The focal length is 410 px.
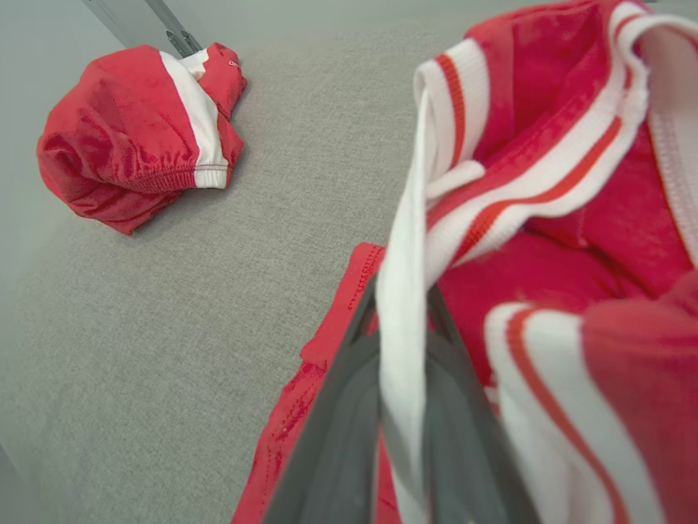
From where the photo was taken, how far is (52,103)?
791 millimetres

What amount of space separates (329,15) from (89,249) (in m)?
0.65

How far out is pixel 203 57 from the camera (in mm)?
458

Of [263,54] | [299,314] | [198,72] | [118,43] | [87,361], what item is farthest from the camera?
[118,43]

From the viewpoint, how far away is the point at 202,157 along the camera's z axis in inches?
12.33

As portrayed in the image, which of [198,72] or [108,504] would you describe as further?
[198,72]

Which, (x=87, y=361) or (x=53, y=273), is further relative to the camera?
(x=53, y=273)

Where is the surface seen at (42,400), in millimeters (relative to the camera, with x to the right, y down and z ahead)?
(-231, 105, 330)

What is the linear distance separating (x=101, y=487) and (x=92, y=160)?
211mm

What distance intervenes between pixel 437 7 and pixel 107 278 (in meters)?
0.62

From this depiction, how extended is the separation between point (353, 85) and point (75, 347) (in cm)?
30.2

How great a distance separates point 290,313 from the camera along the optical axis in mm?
241

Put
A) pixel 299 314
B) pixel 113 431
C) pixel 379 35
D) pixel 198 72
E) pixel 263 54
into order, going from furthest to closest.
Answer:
pixel 263 54
pixel 198 72
pixel 379 35
pixel 113 431
pixel 299 314

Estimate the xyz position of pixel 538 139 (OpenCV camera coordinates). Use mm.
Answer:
(54, -35, 112)

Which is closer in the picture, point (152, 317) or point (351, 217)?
point (351, 217)

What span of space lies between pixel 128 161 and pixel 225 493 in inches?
8.95

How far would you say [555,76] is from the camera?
0.358 feet

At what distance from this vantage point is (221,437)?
0.23 metres

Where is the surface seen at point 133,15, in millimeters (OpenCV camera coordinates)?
(-522, -598, 1009)

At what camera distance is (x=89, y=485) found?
0.882 feet

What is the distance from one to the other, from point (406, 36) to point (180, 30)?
3.216 feet

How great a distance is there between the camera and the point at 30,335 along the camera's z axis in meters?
0.38

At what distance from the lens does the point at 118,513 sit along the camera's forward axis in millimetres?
247
